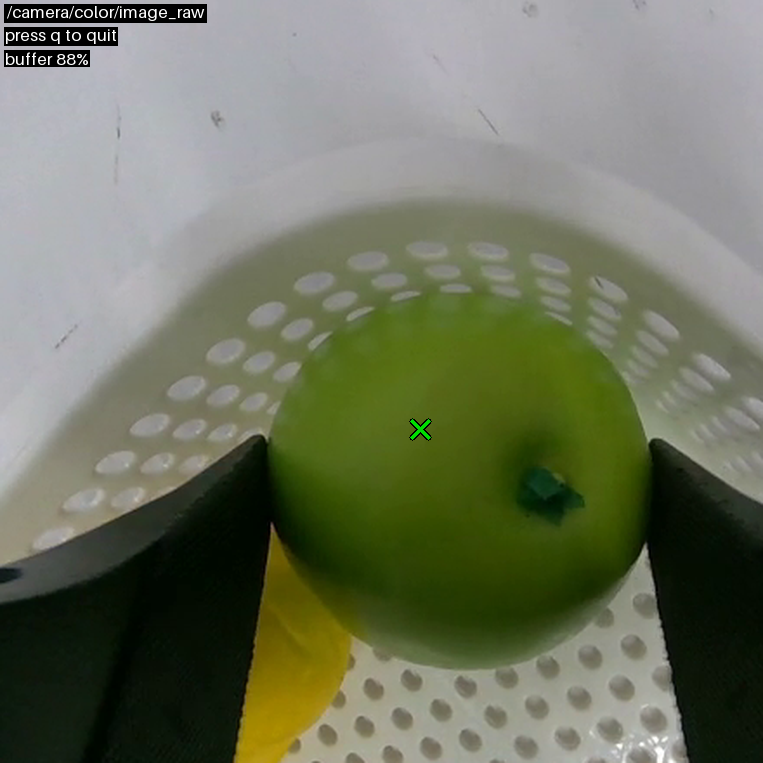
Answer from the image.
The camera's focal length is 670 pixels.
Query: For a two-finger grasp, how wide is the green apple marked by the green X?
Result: 0.071m.
